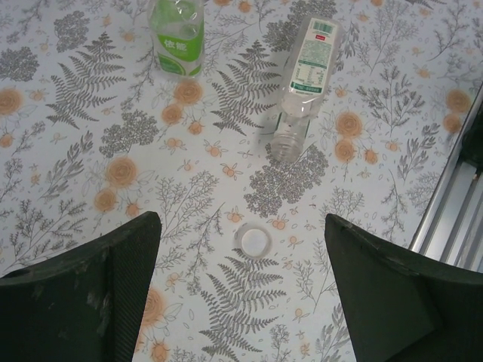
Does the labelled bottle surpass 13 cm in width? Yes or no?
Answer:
no
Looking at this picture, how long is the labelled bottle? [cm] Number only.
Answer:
19.9
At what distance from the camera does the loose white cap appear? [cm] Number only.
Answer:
38.1
